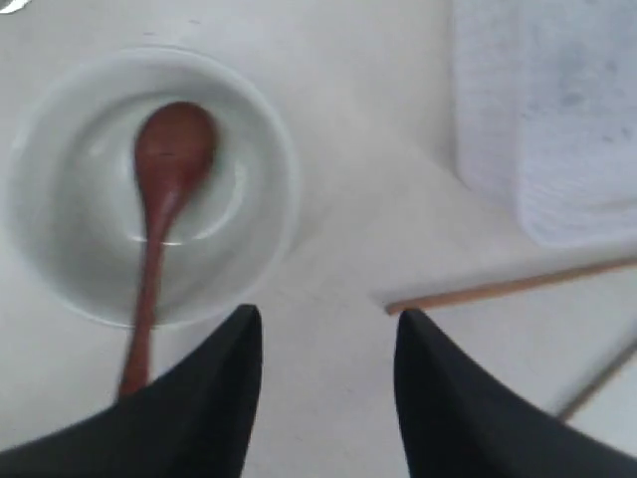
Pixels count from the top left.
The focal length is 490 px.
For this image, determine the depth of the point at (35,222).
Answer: About 0.231 meters
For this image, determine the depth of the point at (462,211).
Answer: About 0.289 meters
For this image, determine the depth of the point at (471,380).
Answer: About 0.083 meters
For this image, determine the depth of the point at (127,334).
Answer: About 0.284 meters
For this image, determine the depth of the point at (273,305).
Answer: About 0.291 meters
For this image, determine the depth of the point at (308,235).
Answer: About 0.284 meters
